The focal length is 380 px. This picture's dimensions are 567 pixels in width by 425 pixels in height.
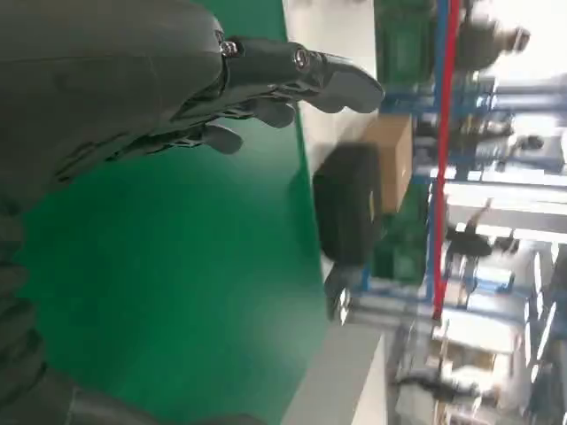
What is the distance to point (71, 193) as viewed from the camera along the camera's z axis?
0.34 metres

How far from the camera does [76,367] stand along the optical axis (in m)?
0.37

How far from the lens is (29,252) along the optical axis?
0.32 meters

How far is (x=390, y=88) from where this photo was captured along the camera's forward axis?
83.68 inches
